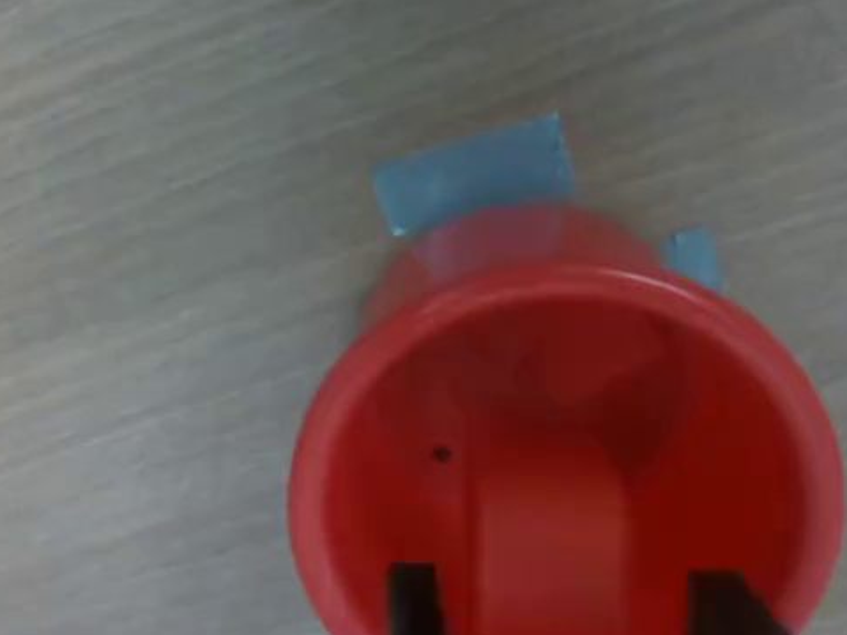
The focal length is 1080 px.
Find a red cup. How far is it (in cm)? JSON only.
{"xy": [554, 421], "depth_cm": 25.4}
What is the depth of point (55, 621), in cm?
29.2
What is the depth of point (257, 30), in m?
0.24
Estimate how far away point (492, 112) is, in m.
0.24
